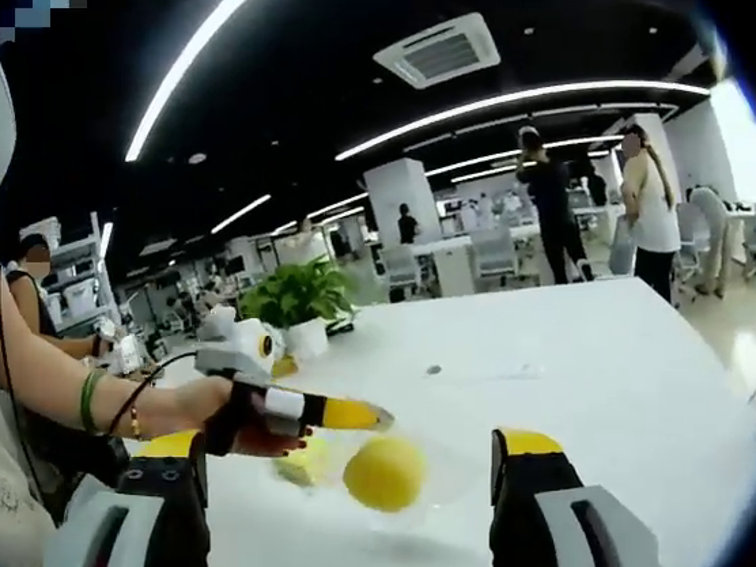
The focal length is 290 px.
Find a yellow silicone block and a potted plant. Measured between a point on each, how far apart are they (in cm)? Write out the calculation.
Yellow silicone block: at (306, 464), depth ~ 38.4 cm
Potted plant: at (299, 297), depth ~ 86.1 cm
Offset across the image ~ 28.4 cm
Depth offset = 86.1 - 38.4 = 47.7 cm
Distance = sqrt(offset across the image**2 + depth offset**2) = sqrt(28.4**2 + 47.7**2) = 55.5 cm
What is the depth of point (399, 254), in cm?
340.4
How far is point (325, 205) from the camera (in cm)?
551.2
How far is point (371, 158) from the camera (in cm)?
511.0
